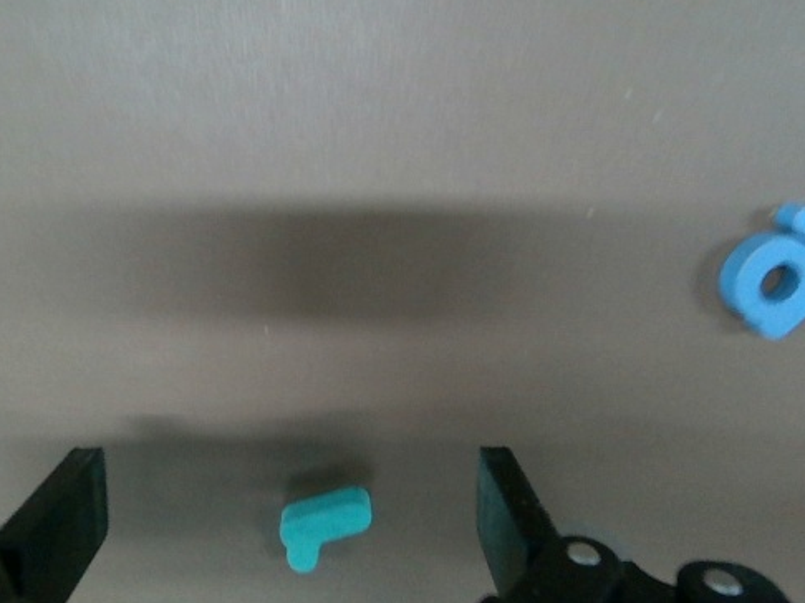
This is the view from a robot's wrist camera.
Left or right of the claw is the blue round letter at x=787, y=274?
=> right
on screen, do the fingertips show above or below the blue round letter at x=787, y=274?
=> below
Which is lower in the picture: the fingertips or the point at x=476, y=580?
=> the point at x=476, y=580
